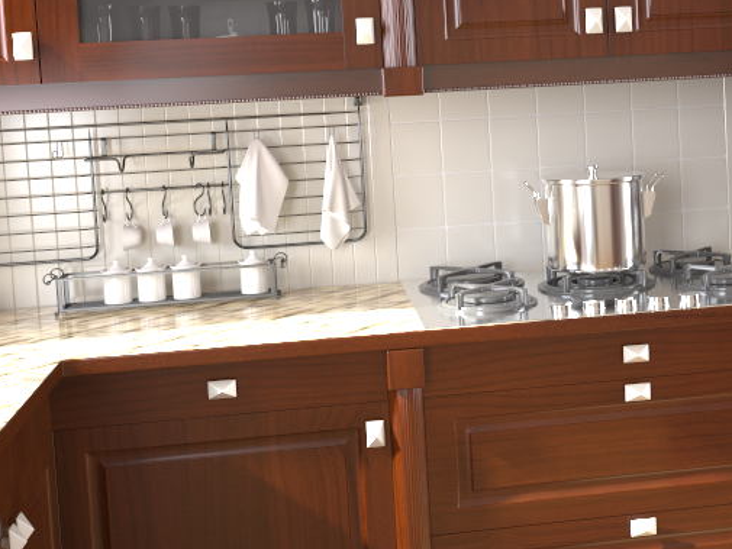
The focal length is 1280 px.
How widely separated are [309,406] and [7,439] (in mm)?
655

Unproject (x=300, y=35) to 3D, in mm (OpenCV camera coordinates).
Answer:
(-127, -465, 2491)

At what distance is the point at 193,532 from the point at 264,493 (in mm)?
148

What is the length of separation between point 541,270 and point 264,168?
70 centimetres

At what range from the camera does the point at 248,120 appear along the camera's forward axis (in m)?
2.97

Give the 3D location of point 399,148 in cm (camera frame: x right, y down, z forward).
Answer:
(8, -29, 300)

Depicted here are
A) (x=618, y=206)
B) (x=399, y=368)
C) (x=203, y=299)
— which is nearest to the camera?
(x=399, y=368)

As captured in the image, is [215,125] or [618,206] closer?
[618,206]

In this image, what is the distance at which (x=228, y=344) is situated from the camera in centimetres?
243

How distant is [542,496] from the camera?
99.9 inches

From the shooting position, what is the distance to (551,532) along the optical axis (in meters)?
2.54

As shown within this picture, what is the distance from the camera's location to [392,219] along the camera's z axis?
9.90 feet

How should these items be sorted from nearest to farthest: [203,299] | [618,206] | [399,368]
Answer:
1. [399,368]
2. [618,206]
3. [203,299]

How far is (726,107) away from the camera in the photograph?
302cm

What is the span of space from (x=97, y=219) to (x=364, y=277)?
0.62 metres

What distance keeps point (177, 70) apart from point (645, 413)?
3.72ft

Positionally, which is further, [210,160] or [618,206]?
[210,160]

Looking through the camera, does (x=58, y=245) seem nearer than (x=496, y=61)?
No

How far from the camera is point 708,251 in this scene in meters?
2.96

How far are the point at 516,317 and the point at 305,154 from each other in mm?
760

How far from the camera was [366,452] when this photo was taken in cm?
250

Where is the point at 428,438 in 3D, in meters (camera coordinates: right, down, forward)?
(0.12, 0.31, 2.50)

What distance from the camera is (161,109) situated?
2.95 m
